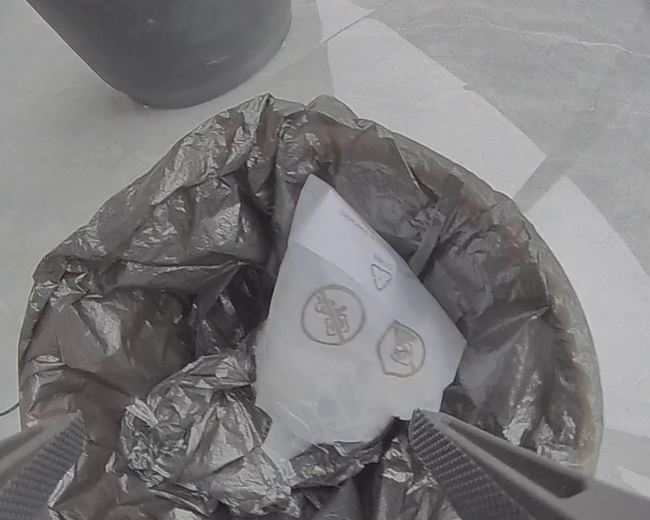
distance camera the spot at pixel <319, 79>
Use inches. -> 16.7 in
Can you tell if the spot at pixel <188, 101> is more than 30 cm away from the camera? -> Yes
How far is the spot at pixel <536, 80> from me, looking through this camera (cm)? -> 38.5 cm
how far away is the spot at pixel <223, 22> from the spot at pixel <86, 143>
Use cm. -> 32.0 cm
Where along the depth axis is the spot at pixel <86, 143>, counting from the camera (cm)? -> 45.8 cm
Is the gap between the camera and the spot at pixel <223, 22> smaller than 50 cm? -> Yes
